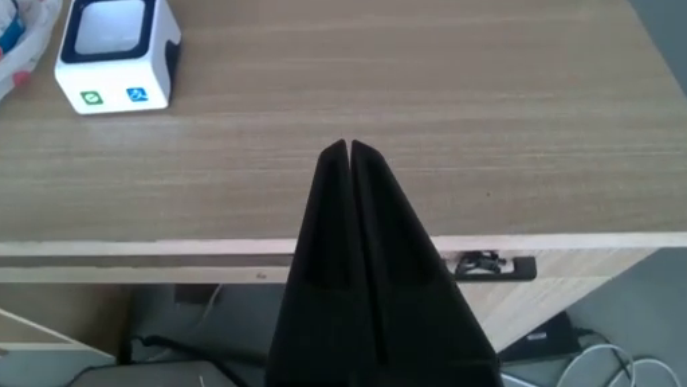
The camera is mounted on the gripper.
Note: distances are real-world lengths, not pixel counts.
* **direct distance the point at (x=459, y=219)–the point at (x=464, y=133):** 9.5 cm
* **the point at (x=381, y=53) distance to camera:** 48.5 cm
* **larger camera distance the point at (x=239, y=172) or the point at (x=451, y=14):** the point at (x=451, y=14)
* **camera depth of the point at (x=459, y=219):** 38.3 cm
